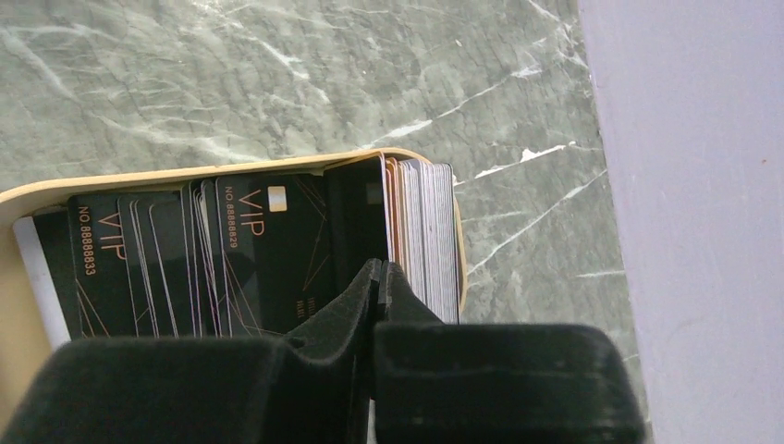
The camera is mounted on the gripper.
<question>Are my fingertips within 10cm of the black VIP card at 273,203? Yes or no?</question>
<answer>yes</answer>
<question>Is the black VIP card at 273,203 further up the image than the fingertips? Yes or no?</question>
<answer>yes</answer>
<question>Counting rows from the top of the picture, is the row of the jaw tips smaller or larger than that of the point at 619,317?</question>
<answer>smaller</answer>
